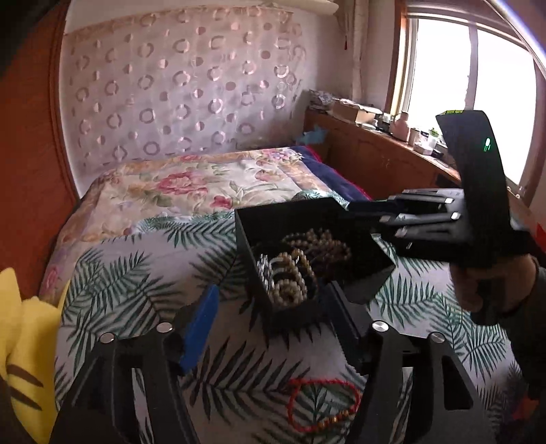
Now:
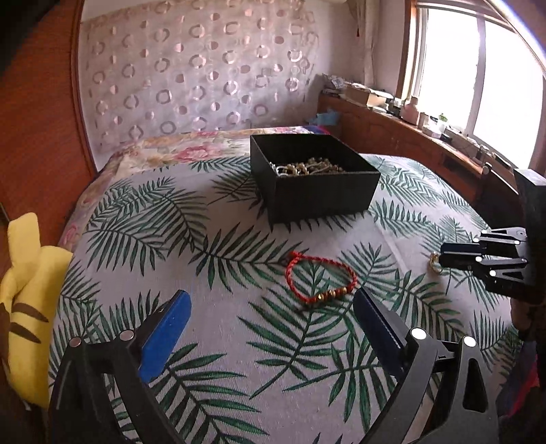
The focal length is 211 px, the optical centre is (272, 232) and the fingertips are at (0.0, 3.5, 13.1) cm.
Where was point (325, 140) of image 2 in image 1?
[325, 204]
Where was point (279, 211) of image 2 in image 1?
[275, 329]
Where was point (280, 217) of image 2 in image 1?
[276, 330]
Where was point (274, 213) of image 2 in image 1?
[269, 328]
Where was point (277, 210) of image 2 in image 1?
[273, 327]
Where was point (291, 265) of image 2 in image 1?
[293, 396]
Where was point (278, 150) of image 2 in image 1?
[268, 225]
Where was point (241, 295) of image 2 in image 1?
[241, 428]
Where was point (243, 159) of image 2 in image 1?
[228, 226]
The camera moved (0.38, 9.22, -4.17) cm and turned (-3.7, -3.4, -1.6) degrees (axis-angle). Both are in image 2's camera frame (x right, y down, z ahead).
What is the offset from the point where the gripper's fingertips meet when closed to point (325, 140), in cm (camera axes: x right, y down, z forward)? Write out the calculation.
Match in image 1: (325, 204)
Lens distortion: too large to triangulate
Depth by eye ≈ 29.4 cm
Right of the camera ≈ 8.1 cm
Down from the camera ≈ -14.2 cm
Offset = (right, down, depth) − fingertips = (8.1, -14.2, 29.4) − (0.0, 3.5, 13.1) = (8.1, -17.7, 16.3) cm
Would the fingertips close on that exact spot? no
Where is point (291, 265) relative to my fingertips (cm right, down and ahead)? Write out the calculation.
Match in image 1: (293, 396)
Lens distortion: too large to triangulate
Depth by eye ≈ 17.0 cm
Right of the camera = (x − centre x) × depth / focal length = (291 − 272) × 17.0 / 211 = 1.5 cm
Down from the camera = (y − centre y) × depth / focal length = (265 − 232) × 17.0 / 211 = 2.7 cm
Offset = (right, down, depth) − fingertips = (1.5, 2.7, 17.0) − (0.0, 3.5, 13.1) = (1.5, -0.8, 3.9) cm
Would the fingertips close on that exact spot? no
